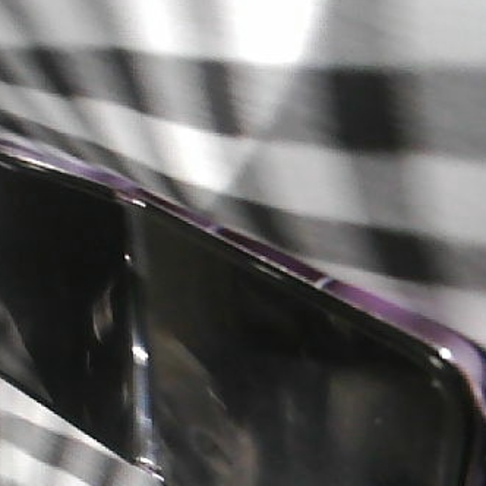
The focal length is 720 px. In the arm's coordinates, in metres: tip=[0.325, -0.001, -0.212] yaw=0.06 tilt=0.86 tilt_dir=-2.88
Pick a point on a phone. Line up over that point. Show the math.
Phone: pixel (215, 412)
Where the gripper would land: (236, 459)
Error right in the picture ≈ -0.006 m
Error up in the picture ≈ 0.007 m
Picture right, in the arm's axes = (cos(yaw), sin(yaw)) = (cos(0.06), sin(0.06)) = (0.998, 0.060)
Picture up, in the arm's axes = (-sin(yaw), cos(yaw)) = (-0.060, 0.998)
Move = error right · picture right + error up · picture up = -0.006 · (0.998, 0.060) + 0.007 · (-0.060, 0.998) = (-0.006, 0.007) m
Goal = tip + move = (0.325, -0.001) + (-0.006, 0.007) = (0.319, 0.006) m
Length of the move = √((-0.006)² + 0.007²) = 0.009 m
Already lined up (within 0.02 m)? 0.009 < 0.02, so yes
